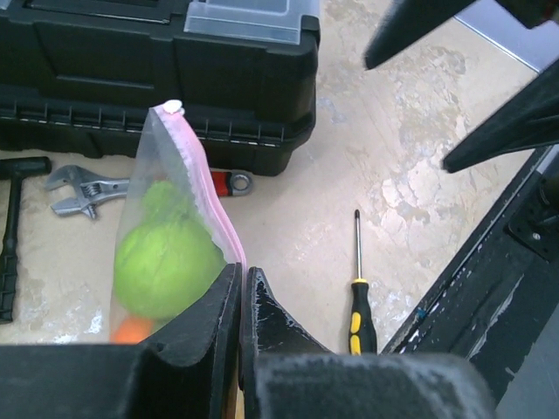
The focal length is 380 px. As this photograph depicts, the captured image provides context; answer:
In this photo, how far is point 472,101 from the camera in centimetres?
62.7

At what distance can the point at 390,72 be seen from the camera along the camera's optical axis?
0.63m

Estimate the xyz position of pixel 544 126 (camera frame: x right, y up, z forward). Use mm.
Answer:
(119, 37, 172)

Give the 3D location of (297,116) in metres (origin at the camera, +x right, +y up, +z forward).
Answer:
(0.018, 0.096, 0.393)

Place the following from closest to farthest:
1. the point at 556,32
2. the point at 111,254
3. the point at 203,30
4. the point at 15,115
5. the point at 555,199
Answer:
the point at 203,30 → the point at 15,115 → the point at 111,254 → the point at 555,199 → the point at 556,32

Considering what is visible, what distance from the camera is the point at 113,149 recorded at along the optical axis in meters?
0.48

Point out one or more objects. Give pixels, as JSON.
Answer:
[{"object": "orange", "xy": [130, 327]}, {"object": "zipper", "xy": [199, 175]}, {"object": "green apple", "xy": [155, 266]}]

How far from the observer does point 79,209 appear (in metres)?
0.45

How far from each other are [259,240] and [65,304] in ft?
0.77

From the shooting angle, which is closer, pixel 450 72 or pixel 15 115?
pixel 15 115

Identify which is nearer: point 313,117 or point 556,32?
point 313,117

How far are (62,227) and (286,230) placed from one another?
27.5 centimetres

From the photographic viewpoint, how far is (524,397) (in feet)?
1.41

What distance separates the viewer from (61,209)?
0.44 meters

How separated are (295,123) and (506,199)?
348mm

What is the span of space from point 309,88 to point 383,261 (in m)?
0.24

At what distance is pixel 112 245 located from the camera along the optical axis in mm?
444

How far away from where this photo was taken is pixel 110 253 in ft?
1.44
